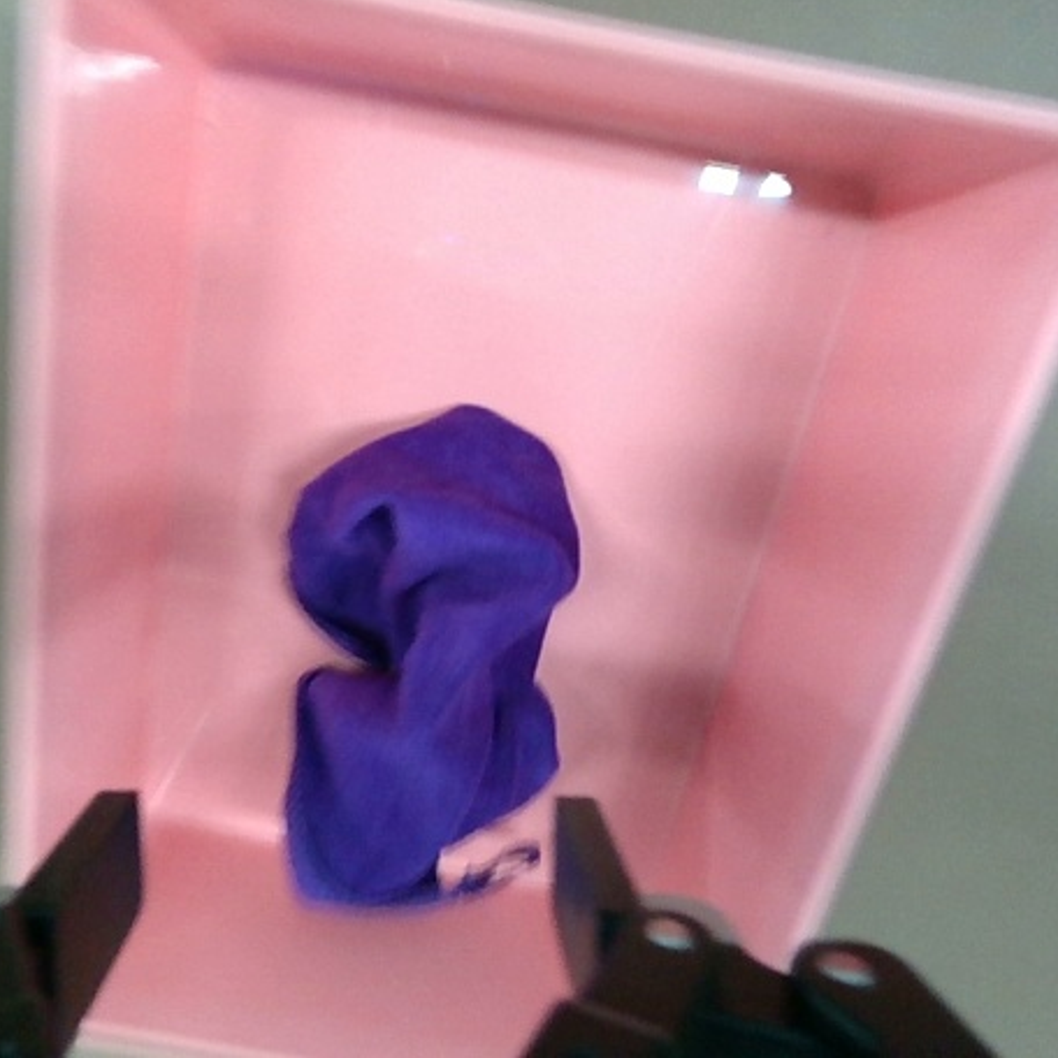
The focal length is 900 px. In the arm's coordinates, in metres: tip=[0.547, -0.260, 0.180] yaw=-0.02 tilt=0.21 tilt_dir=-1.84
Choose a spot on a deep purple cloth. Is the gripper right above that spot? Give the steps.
Deep purple cloth: at (437, 537)
Going straight down, the gripper lands at: (397, 561)
Offset right in the picture ~ 0.013 m
Offset up in the picture ~ 0.010 m
Picture right, in the arm's axes = (cos(yaw), sin(yaw)) = (cos(-0.02), sin(-0.02)) = (1.000, -0.020)
Picture up, in the arm's axes = (-sin(yaw), cos(yaw)) = (0.020, 1.000)
Move = offset right * picture right + offset up * picture up = 0.013 * (1.000, -0.020) + 0.010 * (0.020, 1.000) = (0.013, 0.010) m
New position = tip + move = (0.547, -0.260) + (0.013, 0.010) = (0.560, -0.250) m
Distance to move = sqrt(0.013**2 + 0.010**2) = 0.016 m
Lined up (within 0.02 m)? 0.016 < 0.02, so yes
